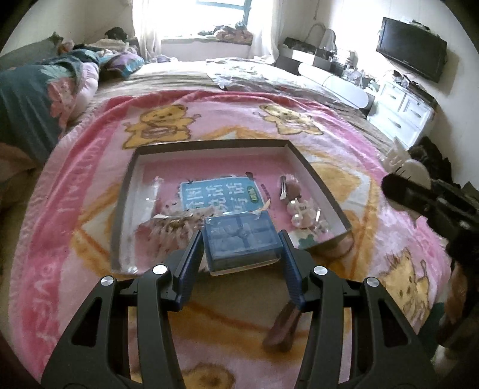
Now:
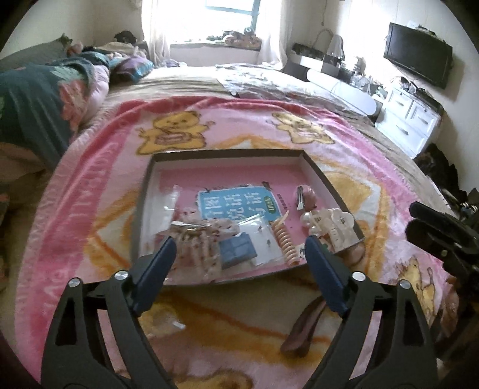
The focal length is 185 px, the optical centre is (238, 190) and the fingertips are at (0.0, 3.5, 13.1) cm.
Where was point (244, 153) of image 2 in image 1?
[228, 144]
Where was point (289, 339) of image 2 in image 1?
[270, 334]
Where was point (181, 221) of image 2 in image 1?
[164, 214]
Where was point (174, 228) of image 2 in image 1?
[158, 221]
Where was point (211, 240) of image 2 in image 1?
[194, 229]
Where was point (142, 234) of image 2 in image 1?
[124, 226]
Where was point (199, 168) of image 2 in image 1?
[182, 160]
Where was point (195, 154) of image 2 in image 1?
[179, 146]
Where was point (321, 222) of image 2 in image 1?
[306, 211]
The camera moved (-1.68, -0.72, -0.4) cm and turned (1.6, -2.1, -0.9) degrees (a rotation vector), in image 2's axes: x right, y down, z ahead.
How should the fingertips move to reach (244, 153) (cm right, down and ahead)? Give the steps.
Same point in image 1: (228, 144)
Lens distortion: small
With the camera's turn undone = (228, 144) rotated by (-1.6, 2.1, 0.9) degrees = (236, 149)
Disparity in x = 236 - 244 = -8 px, too small to triangulate
Depth by eye: about 34.4 cm
Right of the camera: about 1.0 cm
Down from the camera: about -7.0 cm
Offset = (right, down, depth) - fingertips = (1.0, -7.0, 34.4) - (0.0, 3.5, 13.1) = (1.0, -10.5, 21.3) cm
If I closed now, would that point be between the fingertips? no
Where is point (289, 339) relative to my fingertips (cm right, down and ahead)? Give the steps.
Same point in image 1: (270, 334)
Lens distortion: too large to triangulate
Depth by eye: about 14.3 cm
Right of the camera: about 5.3 cm
Down from the camera: about 15.8 cm
Offset = (right, down, depth) - fingertips = (5.3, 15.8, 14.3) - (0.0, 3.5, 13.1) = (5.3, 12.3, 1.2) cm
If I closed now, would that point be between the fingertips? no
